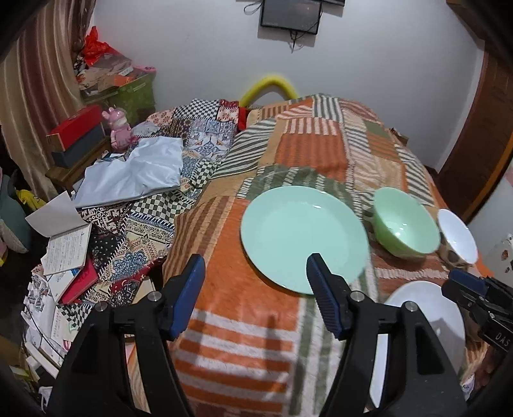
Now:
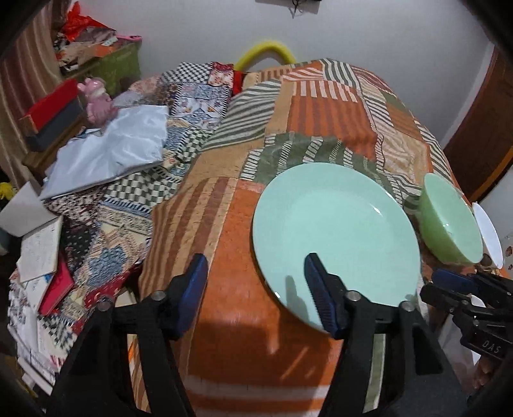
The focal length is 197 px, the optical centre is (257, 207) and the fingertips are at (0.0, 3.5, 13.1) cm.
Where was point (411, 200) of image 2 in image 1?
[370, 210]
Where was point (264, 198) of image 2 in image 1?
[250, 208]
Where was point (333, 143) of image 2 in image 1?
[307, 171]
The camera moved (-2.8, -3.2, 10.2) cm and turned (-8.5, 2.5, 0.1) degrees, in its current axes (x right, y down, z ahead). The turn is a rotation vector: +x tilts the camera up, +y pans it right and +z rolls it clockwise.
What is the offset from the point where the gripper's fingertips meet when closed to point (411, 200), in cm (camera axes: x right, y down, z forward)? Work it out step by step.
Same point in image 1: (370, 210)
Lens distortion: too large to triangulate
Estimated depth ~ 22.6 cm
Right of the camera ~ 22.8 cm
Down from the camera ~ -1.0 cm
From the fingertips = (right, down, depth) - fingertips = (22.8, -1.0, 22.6) - (0.0, 3.5, 13.1) = (22.8, -4.5, 9.5) cm
Between the fingers? no
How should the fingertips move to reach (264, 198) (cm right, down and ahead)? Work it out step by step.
Same point in image 1: (250, 208)
Lens distortion: small
Without the rotation = (250, 208) rotated by (8.5, -2.5, -0.1) degrees = (241, 179)
Disparity in x = 241 - 264 = -23 px
Pixels from centre = 241 - 257 = -16 px
Depth = (focal length * move right - pixels from centre * move ahead) / disparity = (197 * (-2.8) - (-16) * 10.2) / (-23) = (-551.6 - (-163.2)) / (-23) = -388.4 / (-23) = 16.9 cm
Right of the camera = (x - centre x) * depth / focal length = (264 - 257) * 16.9 / 197 = 0.6 cm
Down from the camera = (y - centre y) * depth / focal length = (198 - 207) * 16.9 / 197 = -0.8 cm
From the fingertips = (right, down, depth) - fingertips = (0.6, -0.8, 16.9) - (0.0, 3.5, 13.1) = (0.6, -4.3, 3.8) cm
Between the fingers? no
